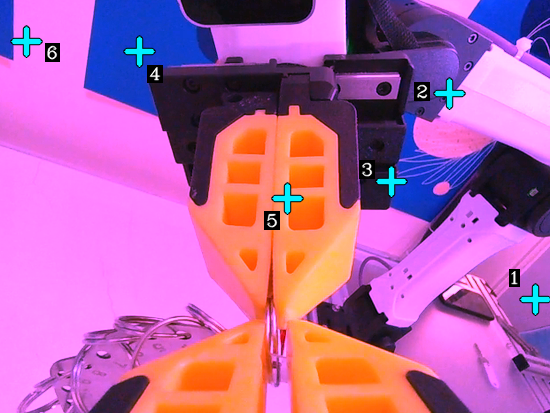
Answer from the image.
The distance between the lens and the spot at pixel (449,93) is 9.1 inches.
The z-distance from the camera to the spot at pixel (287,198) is 3.9 inches.
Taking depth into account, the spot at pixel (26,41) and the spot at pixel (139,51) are 7.1 inches apart.
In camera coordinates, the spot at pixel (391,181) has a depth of 6.1 inches.
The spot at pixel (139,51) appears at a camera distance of 22.6 inches.
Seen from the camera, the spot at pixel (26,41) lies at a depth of 21.9 inches.
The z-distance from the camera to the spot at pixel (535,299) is 73.8 inches.
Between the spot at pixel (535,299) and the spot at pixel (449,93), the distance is 85.3 inches.
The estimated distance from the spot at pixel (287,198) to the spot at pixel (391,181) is 2.9 inches.
